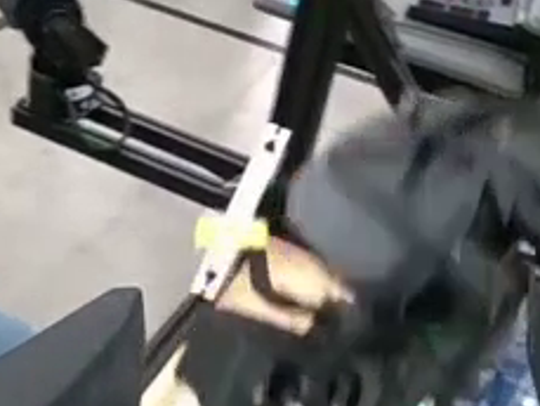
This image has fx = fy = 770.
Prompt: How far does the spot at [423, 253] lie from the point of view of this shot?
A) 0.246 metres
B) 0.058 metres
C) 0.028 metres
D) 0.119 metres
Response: A

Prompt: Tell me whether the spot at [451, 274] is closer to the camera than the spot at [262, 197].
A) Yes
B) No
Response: A

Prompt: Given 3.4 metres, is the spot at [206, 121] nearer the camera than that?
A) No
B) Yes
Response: B

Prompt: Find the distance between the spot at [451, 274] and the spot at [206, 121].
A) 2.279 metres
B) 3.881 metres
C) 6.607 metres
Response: A

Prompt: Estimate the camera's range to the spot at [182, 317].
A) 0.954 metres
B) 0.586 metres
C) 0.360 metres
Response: B

